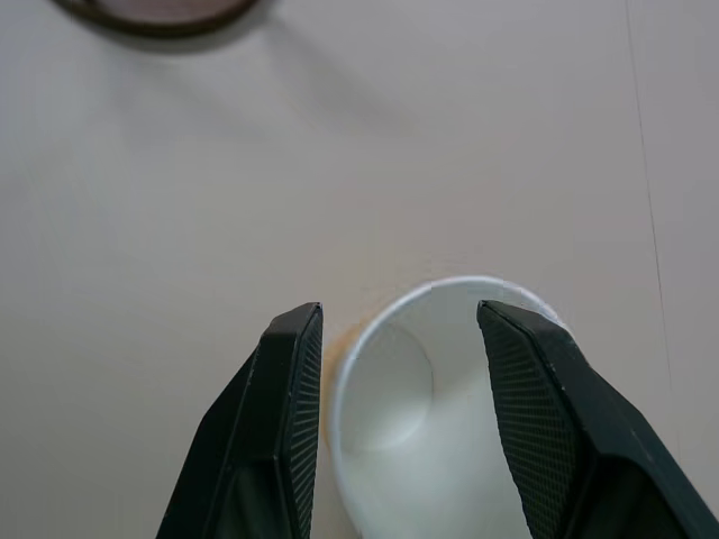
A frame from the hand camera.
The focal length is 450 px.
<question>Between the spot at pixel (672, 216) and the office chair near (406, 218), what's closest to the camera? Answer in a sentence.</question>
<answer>I can't see the office chair here.</answer>
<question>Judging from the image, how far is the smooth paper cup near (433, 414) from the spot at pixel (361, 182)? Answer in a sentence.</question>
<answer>That's roughly 10.6 centimeters.</answer>
